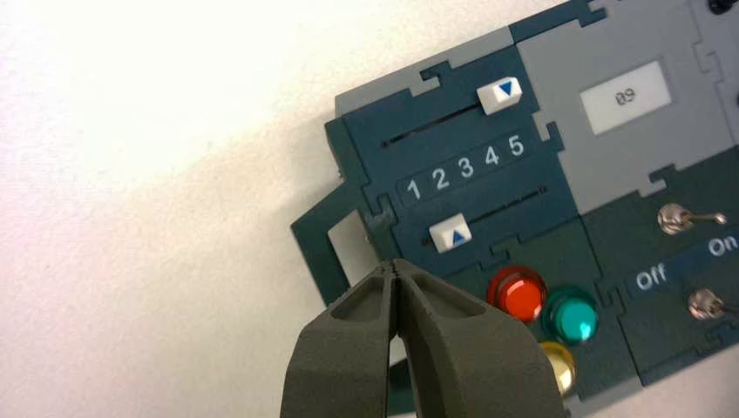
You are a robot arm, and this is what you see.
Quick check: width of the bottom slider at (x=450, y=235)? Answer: 0.7 in
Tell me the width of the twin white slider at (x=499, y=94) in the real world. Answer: 0.6 in
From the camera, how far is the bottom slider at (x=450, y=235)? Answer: 7.4 in
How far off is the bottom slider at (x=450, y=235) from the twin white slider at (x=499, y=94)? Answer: 2.9 in
